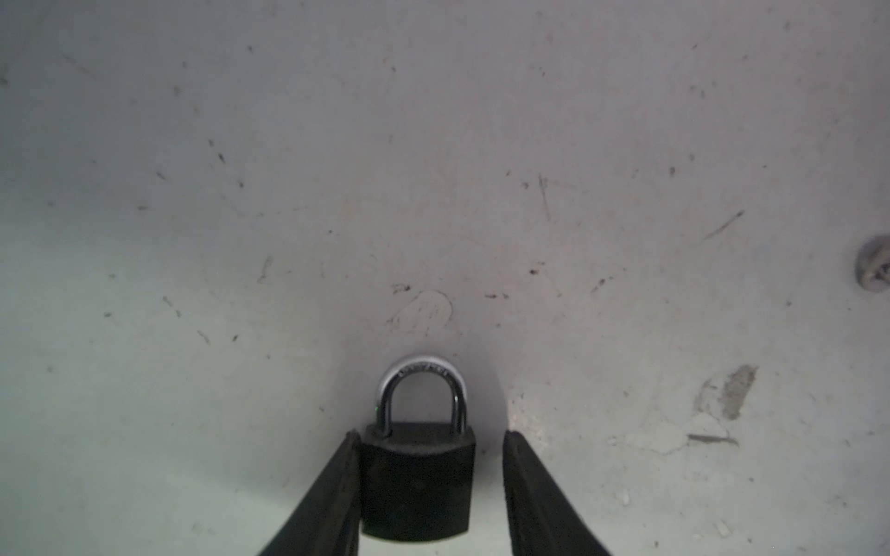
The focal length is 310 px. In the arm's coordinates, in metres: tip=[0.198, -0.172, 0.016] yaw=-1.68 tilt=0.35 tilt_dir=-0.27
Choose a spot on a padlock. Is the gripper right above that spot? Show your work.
Padlock: at (417, 477)
Spot straight below the gripper: (434, 454)
Error right in the image ≈ -0.005 m
Error up in the image ≈ 0.000 m
Image right, in the arm's axes = (cos(yaw), sin(yaw)) = (cos(-1.68), sin(-1.68)) = (-0.109, -0.994)
Image up, in the arm's axes = (-sin(yaw), cos(yaw)) = (0.994, -0.109)
Move = error right × image right + error up × image up = -0.005 × (-0.109, -0.994) + 0.000 × (0.994, -0.109) = (0.001, 0.005) m
Goal = tip + move = (0.198, -0.172) + (0.001, 0.005) = (0.199, -0.167) m
Length of the move = √(0.001² + 0.005²) = 0.005 m
Lined up (within 0.02 m)? 0.005 < 0.02, so yes
